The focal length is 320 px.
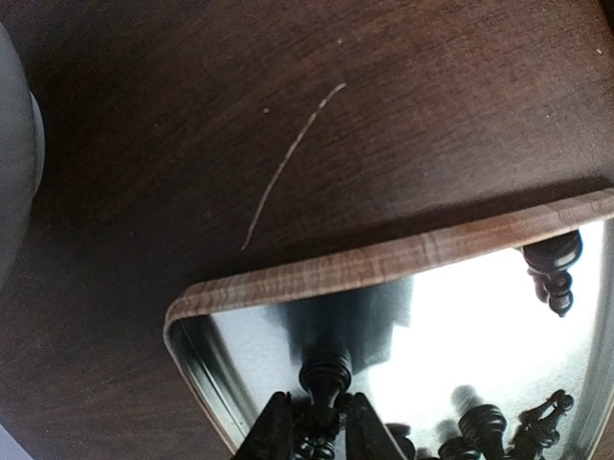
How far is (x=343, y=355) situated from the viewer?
0.103 metres

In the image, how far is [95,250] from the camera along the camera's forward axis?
0.100 metres

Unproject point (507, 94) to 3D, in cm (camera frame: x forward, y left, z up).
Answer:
(7.4, -5.4, 4.1)

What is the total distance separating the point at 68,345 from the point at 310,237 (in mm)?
130

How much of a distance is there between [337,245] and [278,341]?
39 millimetres

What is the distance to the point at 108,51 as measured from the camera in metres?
0.078

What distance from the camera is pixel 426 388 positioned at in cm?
10.6

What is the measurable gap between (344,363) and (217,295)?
0.047 meters

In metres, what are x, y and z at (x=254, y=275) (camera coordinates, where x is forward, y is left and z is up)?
(0.092, 0.018, -0.010)

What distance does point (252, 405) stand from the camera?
0.113m

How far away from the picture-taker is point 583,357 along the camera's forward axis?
98mm

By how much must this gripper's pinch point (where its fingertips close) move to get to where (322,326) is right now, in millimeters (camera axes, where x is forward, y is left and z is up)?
(7, -1, 25)

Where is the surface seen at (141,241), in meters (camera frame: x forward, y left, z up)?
(0.097, 0.058, -0.001)

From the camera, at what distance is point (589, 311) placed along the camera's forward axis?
9.1cm

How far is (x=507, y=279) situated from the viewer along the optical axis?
0.297 ft

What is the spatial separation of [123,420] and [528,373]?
7.53 inches

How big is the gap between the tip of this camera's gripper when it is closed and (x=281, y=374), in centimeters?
2.0

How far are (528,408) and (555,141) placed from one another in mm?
111

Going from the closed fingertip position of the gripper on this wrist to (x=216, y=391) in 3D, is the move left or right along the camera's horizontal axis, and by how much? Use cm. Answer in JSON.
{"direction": "left", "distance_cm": 3.7}

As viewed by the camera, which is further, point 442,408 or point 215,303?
point 442,408

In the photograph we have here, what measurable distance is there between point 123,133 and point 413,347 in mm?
117

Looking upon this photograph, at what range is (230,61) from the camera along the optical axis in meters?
0.078

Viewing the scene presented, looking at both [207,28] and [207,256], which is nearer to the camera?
[207,28]

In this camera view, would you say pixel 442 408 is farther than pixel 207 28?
Yes

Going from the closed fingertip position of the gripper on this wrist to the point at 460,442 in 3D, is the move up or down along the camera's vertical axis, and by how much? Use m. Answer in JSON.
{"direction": "down", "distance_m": 0.035}
